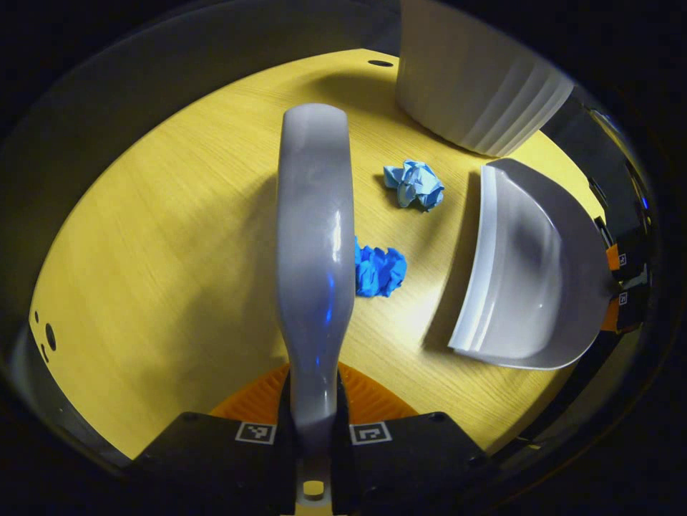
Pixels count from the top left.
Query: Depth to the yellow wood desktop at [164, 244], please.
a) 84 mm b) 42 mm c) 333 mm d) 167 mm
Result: d)
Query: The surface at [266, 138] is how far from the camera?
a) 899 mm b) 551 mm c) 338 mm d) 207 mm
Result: d)
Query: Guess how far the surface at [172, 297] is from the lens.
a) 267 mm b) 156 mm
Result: b)
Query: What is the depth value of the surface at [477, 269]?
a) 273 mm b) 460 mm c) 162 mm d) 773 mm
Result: c)
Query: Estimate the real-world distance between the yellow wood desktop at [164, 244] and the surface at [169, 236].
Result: 9 mm
